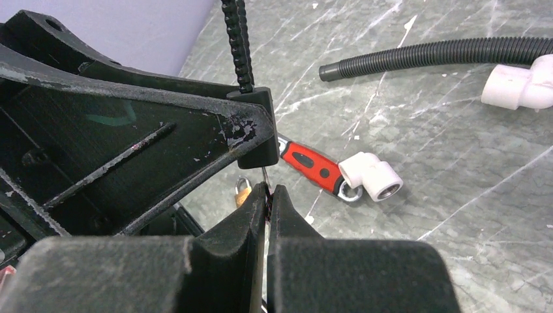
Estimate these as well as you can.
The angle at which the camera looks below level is 49 degrees.
